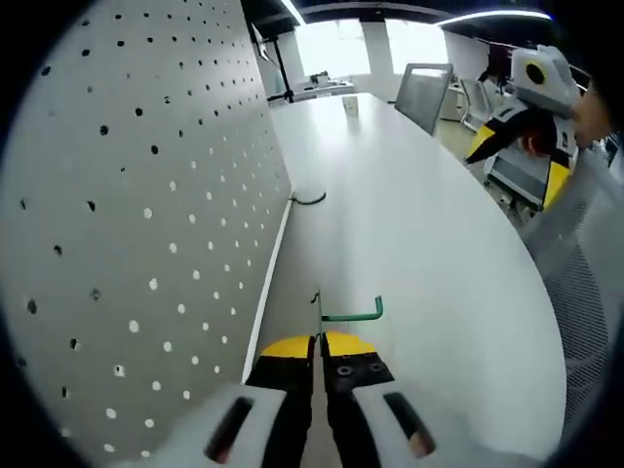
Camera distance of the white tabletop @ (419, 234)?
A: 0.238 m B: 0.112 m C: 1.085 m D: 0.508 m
A: 0.238 m
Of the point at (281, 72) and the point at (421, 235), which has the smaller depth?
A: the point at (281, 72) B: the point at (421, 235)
B: the point at (421, 235)
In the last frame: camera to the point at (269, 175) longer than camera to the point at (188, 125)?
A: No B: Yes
B: Yes
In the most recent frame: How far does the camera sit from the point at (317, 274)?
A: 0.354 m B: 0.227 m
B: 0.227 m
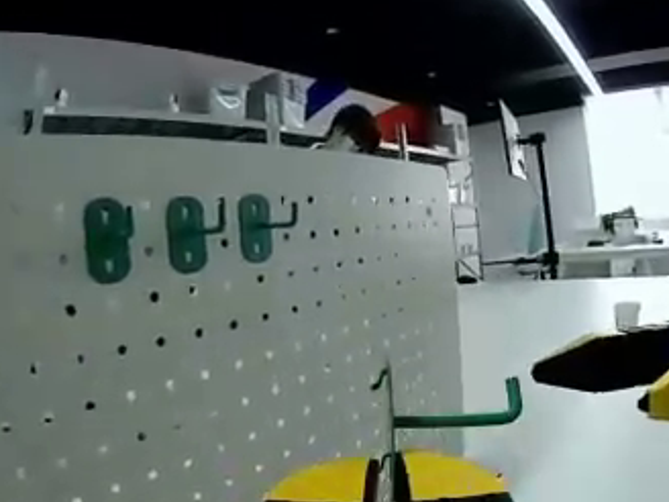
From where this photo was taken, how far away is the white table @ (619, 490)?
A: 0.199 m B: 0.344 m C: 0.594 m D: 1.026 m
B: 0.344 m
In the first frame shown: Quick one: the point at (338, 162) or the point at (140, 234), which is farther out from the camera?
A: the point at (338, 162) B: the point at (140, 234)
A: the point at (338, 162)
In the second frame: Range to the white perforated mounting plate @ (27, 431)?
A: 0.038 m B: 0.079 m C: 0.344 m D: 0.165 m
D: 0.165 m
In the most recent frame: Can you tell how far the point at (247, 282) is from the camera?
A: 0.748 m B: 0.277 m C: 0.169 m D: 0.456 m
B: 0.277 m
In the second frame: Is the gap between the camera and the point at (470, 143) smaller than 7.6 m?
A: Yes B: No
A: Yes
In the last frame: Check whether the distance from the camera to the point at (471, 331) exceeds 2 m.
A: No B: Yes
A: No
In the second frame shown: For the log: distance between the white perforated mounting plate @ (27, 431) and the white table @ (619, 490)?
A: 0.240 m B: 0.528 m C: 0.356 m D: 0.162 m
B: 0.528 m
